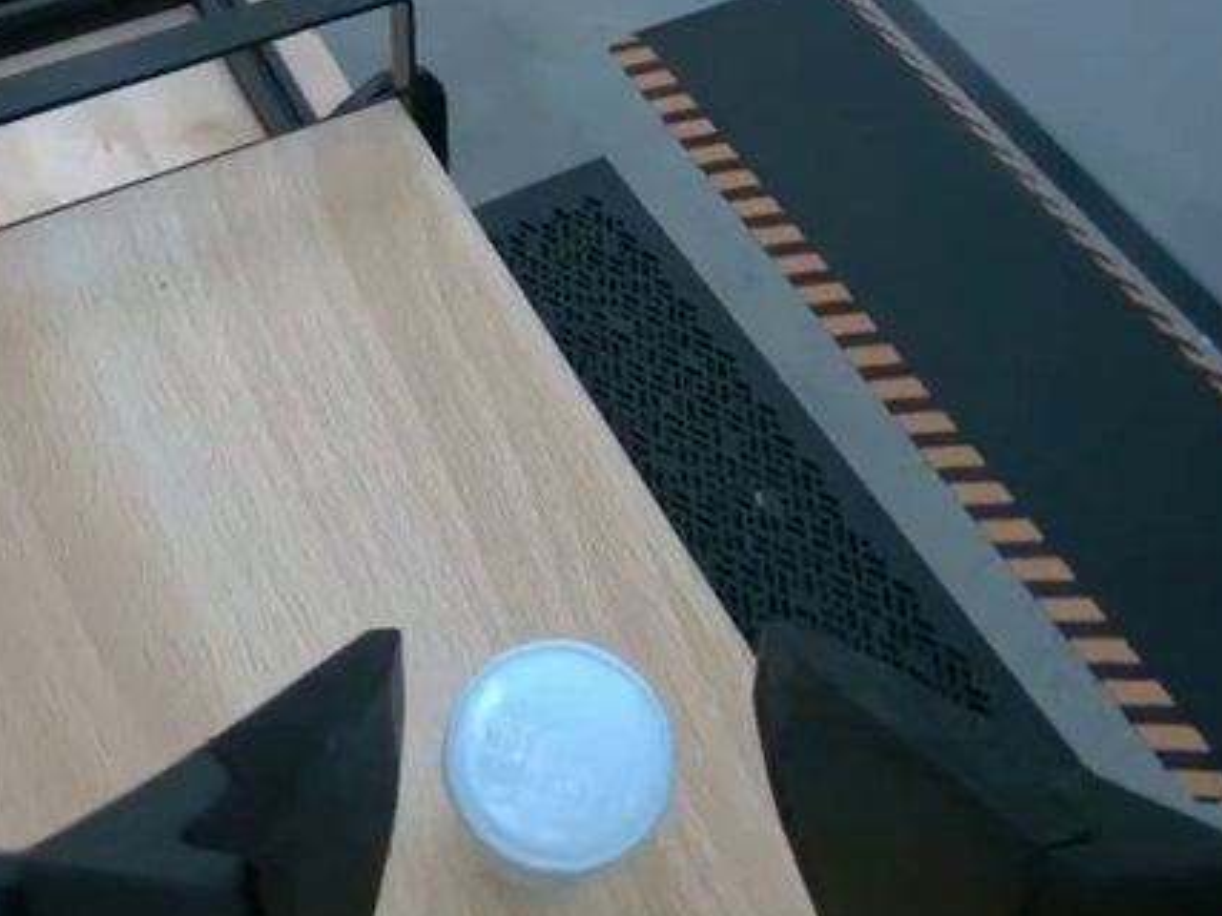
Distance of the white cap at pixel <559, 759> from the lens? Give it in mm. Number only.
103
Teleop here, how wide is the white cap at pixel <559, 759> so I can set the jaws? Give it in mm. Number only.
26
